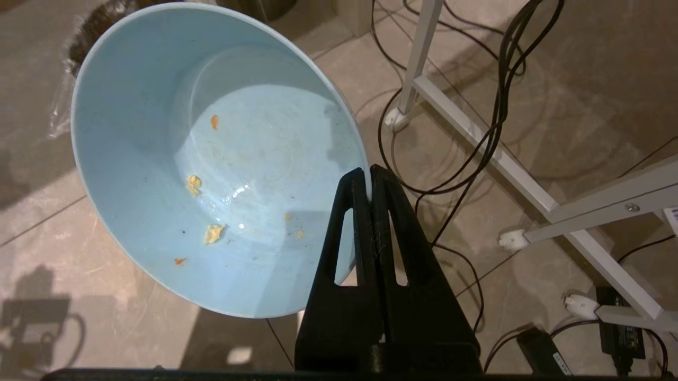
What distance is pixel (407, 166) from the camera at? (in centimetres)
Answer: Maybe 72 centimetres.
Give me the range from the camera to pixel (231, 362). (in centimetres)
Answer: It's about 63 centimetres away.
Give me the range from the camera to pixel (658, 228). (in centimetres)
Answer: 67 centimetres.
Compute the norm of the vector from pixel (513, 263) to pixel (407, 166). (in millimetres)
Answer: roughly 279 millimetres
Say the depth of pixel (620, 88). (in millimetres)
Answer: 753 millimetres or so.
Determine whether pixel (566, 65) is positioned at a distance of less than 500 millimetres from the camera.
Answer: No
